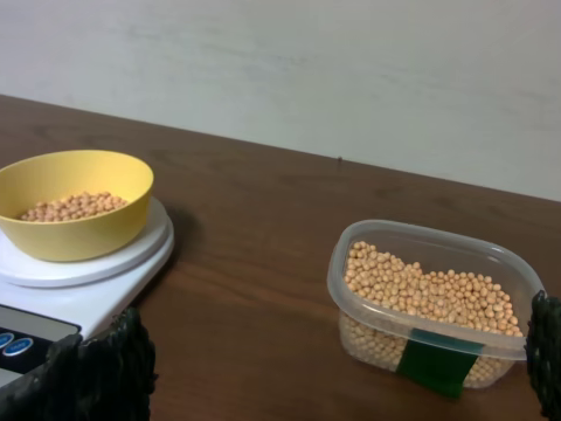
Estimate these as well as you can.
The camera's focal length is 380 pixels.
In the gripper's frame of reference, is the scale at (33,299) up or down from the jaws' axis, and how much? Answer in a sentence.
Go 0.103 metres down.
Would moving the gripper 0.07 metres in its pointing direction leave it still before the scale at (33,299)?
yes
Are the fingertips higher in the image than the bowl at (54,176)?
No.
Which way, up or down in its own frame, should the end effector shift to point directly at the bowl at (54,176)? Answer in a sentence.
The gripper should go down.
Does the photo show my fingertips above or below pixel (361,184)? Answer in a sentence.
The fingertips appear below pixel (361,184) in the photo.
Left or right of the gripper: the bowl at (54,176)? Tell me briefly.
My answer: left.
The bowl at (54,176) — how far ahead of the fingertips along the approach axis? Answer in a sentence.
I'd say 0.244 metres.
